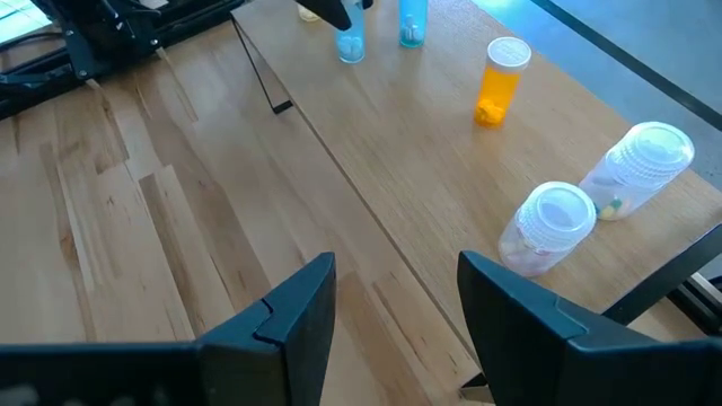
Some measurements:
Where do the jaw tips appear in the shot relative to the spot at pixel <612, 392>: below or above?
In the shot, the jaw tips are above the spot at pixel <612, 392>.
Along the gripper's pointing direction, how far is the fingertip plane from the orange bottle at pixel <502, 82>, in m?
Around 0.151 m forward.
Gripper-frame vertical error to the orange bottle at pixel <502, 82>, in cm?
Shift 4.6 cm up.
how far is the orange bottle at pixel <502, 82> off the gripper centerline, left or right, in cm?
7.5 cm right.
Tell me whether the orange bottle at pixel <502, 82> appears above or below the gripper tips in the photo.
The orange bottle at pixel <502, 82> appears above the gripper tips in the photo.
